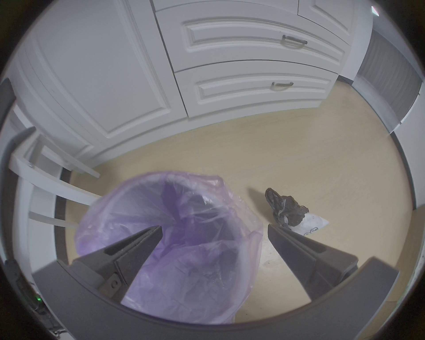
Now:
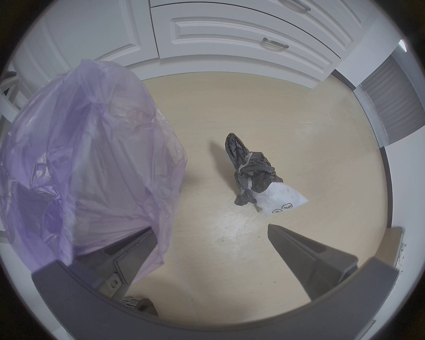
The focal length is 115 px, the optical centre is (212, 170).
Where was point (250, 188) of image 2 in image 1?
[286, 222]
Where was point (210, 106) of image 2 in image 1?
[240, 156]
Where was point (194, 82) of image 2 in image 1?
[221, 133]
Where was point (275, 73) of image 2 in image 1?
[284, 106]
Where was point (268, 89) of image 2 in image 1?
[282, 125]
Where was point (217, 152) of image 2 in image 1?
[255, 196]
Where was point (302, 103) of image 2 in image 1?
[312, 128]
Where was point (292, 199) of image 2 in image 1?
[317, 224]
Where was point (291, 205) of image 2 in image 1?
[317, 228]
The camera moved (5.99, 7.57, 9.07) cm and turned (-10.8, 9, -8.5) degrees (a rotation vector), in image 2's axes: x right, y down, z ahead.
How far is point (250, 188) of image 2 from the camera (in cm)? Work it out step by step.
Same point in image 1: (286, 222)
Lens distortion: too large to triangulate
Depth ≈ 21.4 cm
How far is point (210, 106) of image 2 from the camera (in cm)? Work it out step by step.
Same point in image 1: (240, 156)
Lens distortion: too large to triangulate
Depth ≈ 33.1 cm
